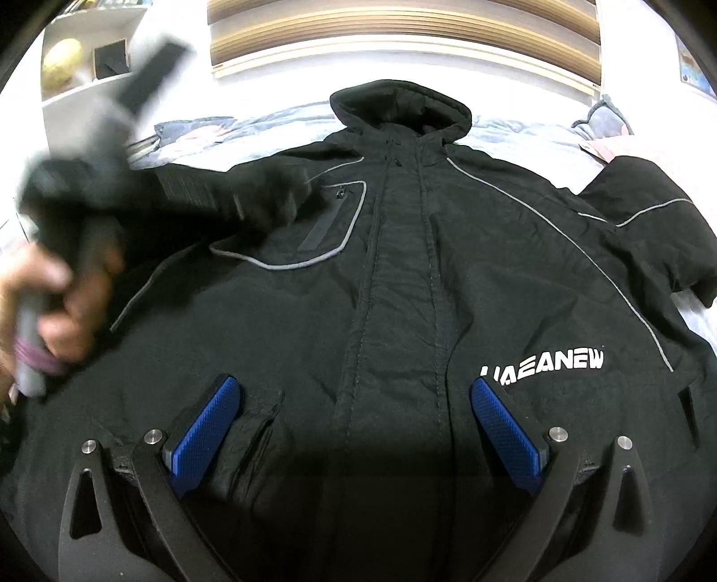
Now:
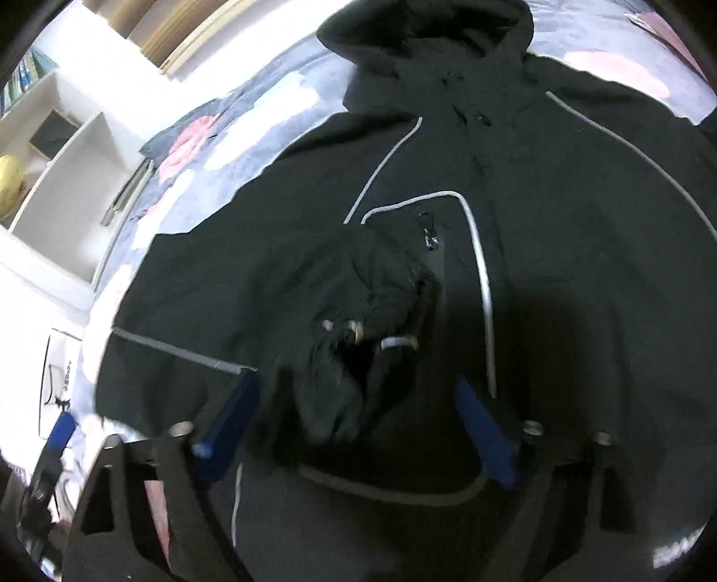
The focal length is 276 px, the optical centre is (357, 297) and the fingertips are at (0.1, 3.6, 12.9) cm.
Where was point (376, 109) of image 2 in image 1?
[340, 144]
